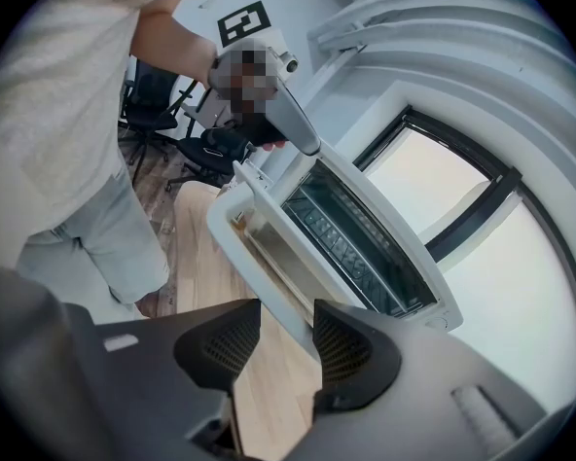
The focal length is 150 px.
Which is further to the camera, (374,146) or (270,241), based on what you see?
(374,146)

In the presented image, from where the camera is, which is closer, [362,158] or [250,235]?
[250,235]

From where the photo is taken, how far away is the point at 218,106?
0.420ft

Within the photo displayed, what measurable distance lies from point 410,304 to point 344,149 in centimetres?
112.8

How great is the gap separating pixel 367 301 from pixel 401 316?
0.072 meters

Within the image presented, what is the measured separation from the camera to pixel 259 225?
1.006 ft

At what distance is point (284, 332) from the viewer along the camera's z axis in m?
0.253

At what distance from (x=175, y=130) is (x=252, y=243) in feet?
6.770

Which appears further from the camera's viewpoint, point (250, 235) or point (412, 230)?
point (250, 235)

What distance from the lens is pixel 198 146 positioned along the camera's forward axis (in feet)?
3.338

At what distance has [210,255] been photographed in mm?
267

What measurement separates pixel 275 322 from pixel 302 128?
12.29 inches

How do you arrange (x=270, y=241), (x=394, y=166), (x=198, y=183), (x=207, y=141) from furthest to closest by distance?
(x=207, y=141) → (x=394, y=166) → (x=198, y=183) → (x=270, y=241)

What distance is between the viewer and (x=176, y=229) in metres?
0.250

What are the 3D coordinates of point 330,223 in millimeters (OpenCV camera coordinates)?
(69, -12, 234)

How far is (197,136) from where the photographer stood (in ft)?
4.469

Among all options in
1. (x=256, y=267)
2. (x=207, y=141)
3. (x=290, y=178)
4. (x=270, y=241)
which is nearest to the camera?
(x=256, y=267)

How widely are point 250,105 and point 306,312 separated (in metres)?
0.367

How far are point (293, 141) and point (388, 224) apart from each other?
0.548 feet

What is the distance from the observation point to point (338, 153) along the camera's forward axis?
192 mm

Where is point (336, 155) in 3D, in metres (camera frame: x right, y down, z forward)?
(0.070, -0.109, 0.192)

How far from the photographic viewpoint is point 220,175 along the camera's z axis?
53.77 inches

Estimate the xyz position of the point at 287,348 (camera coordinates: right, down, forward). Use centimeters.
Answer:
(-0.1, 22.2, 23.2)
